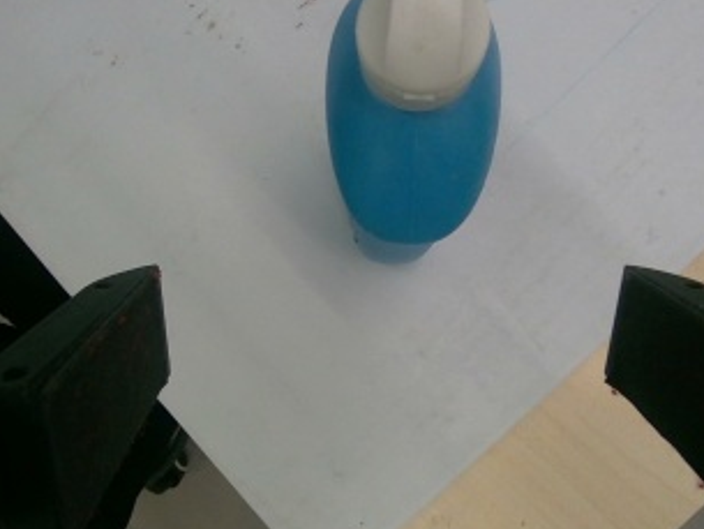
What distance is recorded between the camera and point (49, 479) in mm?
60

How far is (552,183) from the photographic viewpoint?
1.002ft

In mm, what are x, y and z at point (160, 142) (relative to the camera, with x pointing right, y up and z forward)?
(-123, 79, 319)

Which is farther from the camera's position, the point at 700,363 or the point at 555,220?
the point at 555,220

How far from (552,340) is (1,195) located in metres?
0.363

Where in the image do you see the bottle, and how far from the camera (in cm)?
(414, 144), 14.2 cm

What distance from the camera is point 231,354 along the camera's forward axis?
12.20 inches

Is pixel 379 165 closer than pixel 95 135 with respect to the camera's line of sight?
Yes

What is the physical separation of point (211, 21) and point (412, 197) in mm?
244

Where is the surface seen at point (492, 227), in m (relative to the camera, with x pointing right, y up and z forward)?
(0.085, 0.023, 0.306)

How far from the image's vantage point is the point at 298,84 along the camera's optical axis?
31.6 centimetres

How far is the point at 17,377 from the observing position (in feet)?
0.198

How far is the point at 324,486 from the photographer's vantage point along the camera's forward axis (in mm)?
303

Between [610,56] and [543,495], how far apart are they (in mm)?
266

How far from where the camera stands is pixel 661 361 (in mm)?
85

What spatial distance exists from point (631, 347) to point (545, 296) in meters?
0.219

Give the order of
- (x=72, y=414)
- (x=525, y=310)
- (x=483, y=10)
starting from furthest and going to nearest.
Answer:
(x=525, y=310) > (x=483, y=10) > (x=72, y=414)

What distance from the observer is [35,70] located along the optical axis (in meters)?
0.325
